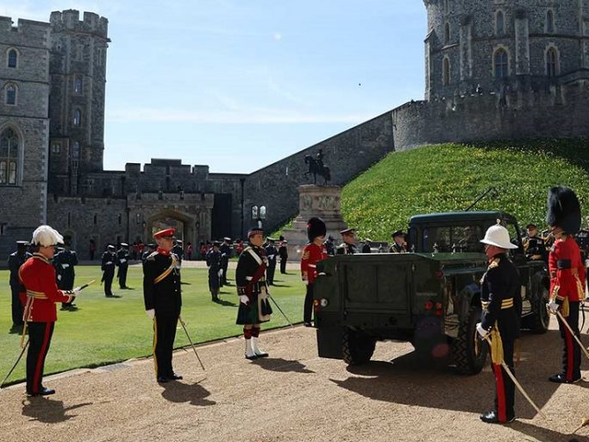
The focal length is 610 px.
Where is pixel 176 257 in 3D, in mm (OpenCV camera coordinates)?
(-1621, 506, 8611)

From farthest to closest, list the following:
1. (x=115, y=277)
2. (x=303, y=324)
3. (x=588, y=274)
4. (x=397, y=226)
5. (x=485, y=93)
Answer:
(x=485, y=93)
(x=397, y=226)
(x=115, y=277)
(x=588, y=274)
(x=303, y=324)

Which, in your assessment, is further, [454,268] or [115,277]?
[115,277]

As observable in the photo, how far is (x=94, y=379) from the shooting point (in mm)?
7929

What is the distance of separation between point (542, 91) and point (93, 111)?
3825cm

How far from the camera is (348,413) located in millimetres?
6242

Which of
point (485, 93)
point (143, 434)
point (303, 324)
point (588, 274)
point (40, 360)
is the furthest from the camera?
point (485, 93)

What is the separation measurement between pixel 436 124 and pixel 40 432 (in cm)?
4604

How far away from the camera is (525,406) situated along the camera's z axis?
6.33m

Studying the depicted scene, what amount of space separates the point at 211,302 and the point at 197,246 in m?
30.2

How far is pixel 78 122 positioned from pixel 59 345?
4850cm

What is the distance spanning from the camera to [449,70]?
57.1 m

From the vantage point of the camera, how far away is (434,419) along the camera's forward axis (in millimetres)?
5888

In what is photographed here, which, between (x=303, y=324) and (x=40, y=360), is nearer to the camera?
(x=40, y=360)

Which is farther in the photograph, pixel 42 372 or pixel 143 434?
pixel 42 372

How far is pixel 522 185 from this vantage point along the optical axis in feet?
121

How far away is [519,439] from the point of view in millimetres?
5220

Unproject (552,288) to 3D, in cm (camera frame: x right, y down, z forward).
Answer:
(341, 90, 792)

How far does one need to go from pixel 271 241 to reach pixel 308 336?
12.7m

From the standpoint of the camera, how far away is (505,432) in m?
5.44

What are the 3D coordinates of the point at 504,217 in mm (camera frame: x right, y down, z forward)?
(3584, -66, 10290)

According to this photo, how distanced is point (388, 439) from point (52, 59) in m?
55.3

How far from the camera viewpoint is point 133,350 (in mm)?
9665
